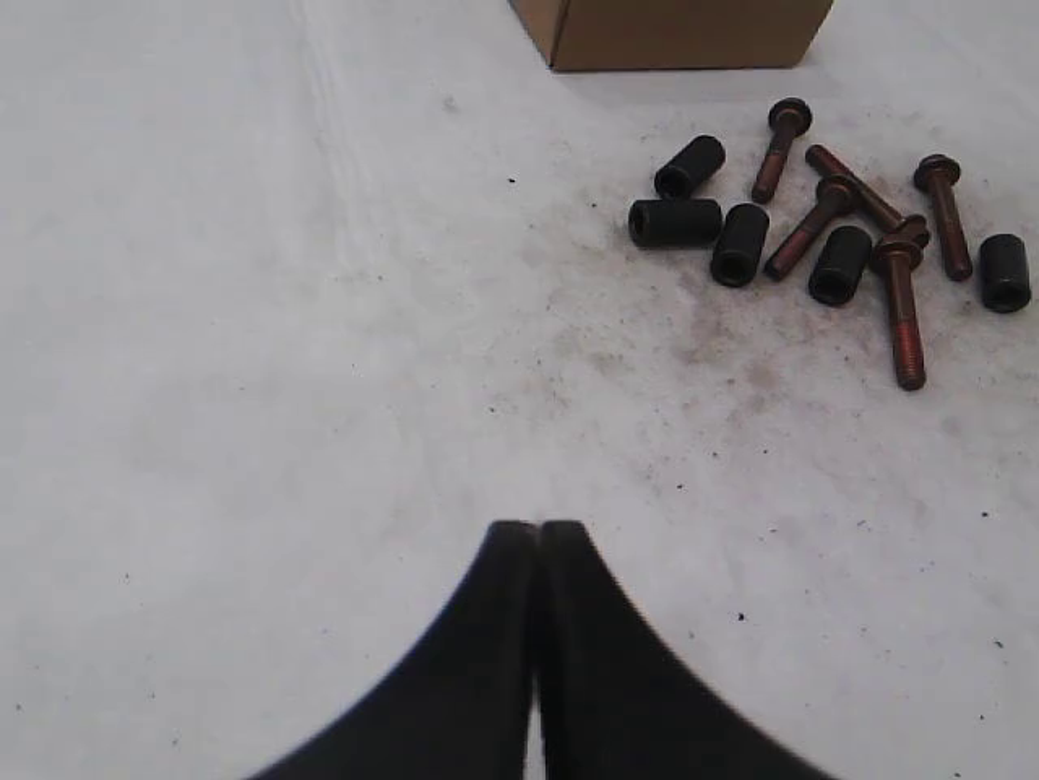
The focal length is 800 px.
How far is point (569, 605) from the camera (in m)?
0.090
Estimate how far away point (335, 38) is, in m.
0.374
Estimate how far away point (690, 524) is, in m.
0.235
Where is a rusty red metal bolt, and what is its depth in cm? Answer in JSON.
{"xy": [939, 171], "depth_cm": 37.9}
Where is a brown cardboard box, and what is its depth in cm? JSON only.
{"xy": [578, 33], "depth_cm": 38.1}
